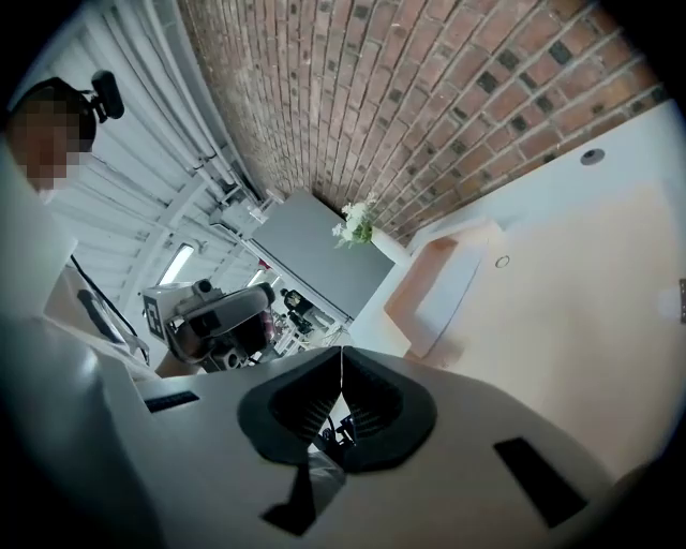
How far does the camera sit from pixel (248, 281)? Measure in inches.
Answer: I'd say 176.7 inches.
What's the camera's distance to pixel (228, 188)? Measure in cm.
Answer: 167.3 centimeters, roughly.
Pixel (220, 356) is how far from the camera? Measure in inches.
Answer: The camera is 5.7 inches from pixel (220, 356).
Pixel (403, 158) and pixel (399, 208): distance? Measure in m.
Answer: About 0.274 meters, straight-line.
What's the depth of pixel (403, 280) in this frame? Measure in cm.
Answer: Roughly 42.0 centimeters.
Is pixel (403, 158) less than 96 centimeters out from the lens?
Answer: yes
